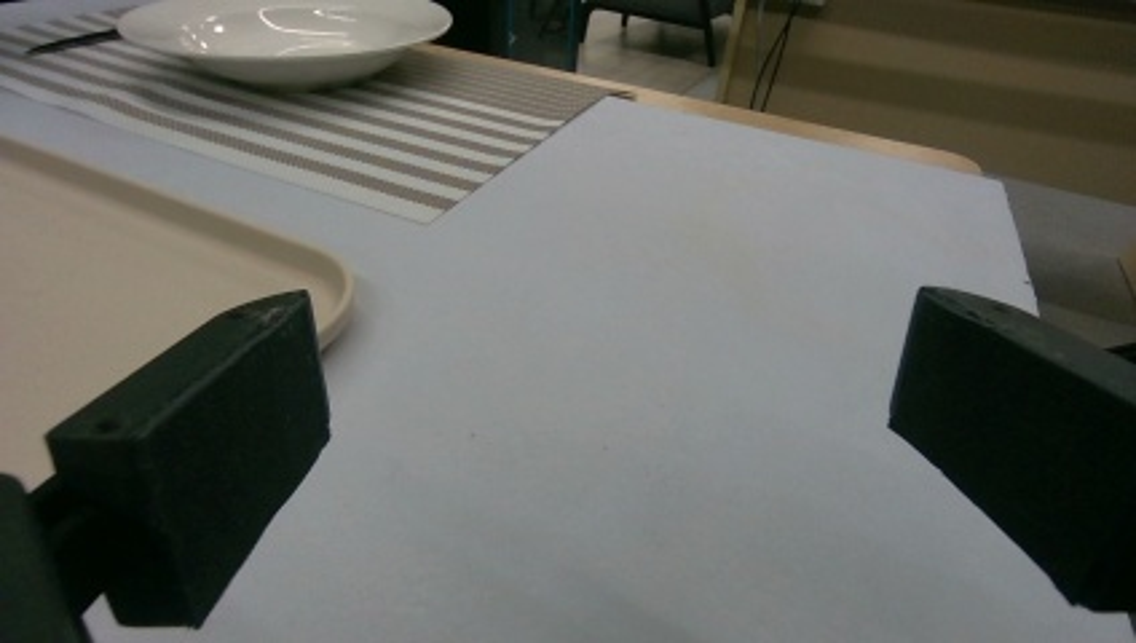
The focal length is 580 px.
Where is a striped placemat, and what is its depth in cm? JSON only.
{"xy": [395, 140], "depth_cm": 33.6}
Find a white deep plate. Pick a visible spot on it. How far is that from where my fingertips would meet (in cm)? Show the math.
Where the fingertips would meet: pixel (613, 355), depth ≈ 11.2 cm
White deep plate: pixel (352, 33), depth ≈ 46.6 cm
Ahead = object depth - fingertip depth = 46.6 - 11.2 = 35.4 cm
Right of the fingertips ≈ -18.2 cm
Down from the fingertips ≈ -23.8 cm
Straight-line distance = √(ahead² + right² + down²) = √(35.4² + (-18.2)² + (-23.8)²) = 46.4 cm
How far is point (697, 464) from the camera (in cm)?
16.8
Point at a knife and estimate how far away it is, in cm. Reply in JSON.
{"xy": [100, 36], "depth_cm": 45.4}
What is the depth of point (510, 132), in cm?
35.6
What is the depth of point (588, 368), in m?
0.20
